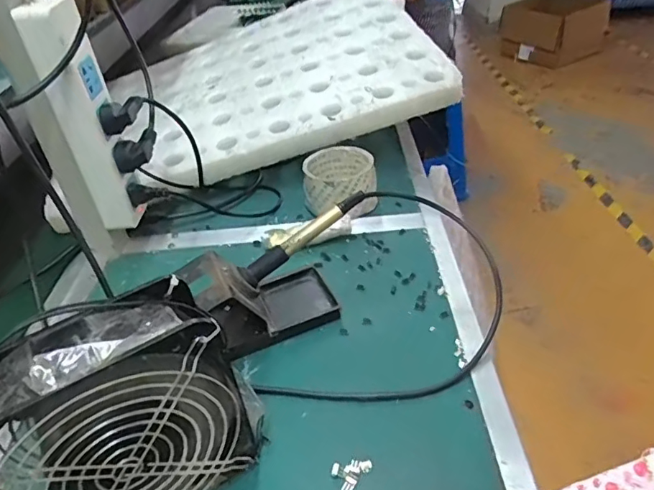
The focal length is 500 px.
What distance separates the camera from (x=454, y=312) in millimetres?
454

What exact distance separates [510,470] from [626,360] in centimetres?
124.4

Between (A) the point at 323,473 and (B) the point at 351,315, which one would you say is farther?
(B) the point at 351,315

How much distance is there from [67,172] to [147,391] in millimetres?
328

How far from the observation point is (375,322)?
0.458 meters

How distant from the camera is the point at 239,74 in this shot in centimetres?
76.7

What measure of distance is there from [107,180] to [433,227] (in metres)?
0.352

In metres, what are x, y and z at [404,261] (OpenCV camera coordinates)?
(0.081, 0.017, 0.518)

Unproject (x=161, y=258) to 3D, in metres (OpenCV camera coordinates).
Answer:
(-0.189, 0.015, 0.571)

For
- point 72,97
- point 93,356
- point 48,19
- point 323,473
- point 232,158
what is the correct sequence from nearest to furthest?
point 93,356
point 323,473
point 48,19
point 72,97
point 232,158

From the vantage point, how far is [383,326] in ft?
1.490

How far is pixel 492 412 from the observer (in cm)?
37.3

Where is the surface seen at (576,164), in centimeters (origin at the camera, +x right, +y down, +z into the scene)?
(108.1, -35.1, 216.8)

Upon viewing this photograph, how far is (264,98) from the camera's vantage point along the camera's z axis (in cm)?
69.7

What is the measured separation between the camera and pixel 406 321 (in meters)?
0.458

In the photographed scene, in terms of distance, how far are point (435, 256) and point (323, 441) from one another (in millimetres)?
234

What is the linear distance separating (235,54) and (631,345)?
1.278m

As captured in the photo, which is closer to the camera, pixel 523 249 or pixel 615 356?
pixel 615 356

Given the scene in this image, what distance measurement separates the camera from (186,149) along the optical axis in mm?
642

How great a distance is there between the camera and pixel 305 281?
49.2 cm

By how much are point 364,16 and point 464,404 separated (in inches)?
25.67

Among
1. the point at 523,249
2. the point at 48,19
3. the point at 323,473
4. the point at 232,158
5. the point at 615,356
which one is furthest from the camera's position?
the point at 523,249

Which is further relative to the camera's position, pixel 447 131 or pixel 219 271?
pixel 447 131
